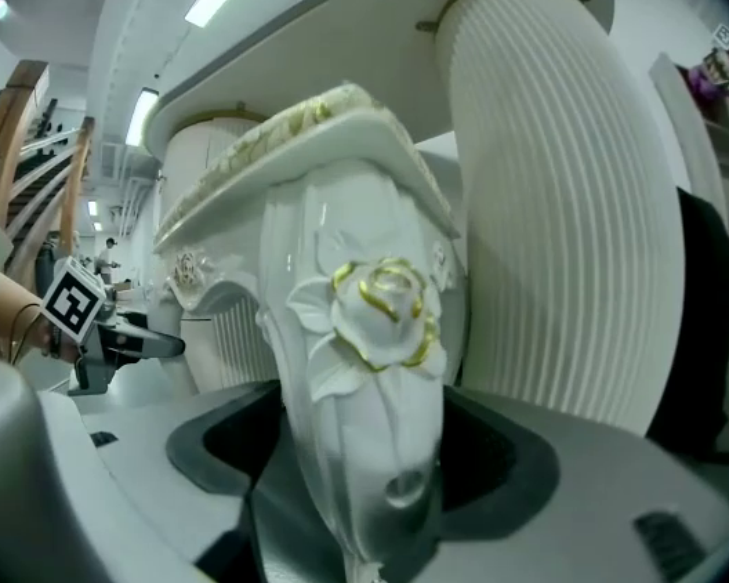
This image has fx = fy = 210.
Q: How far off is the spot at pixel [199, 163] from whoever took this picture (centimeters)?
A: 31.8 centimeters
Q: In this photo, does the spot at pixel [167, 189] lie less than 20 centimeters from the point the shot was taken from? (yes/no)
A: no
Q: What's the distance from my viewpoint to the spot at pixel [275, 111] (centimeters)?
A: 36.6 centimeters
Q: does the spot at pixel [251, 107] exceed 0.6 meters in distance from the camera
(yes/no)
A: no
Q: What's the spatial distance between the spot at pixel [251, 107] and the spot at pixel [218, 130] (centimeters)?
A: 9.1 centimeters
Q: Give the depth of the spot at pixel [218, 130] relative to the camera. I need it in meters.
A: 0.320 meters
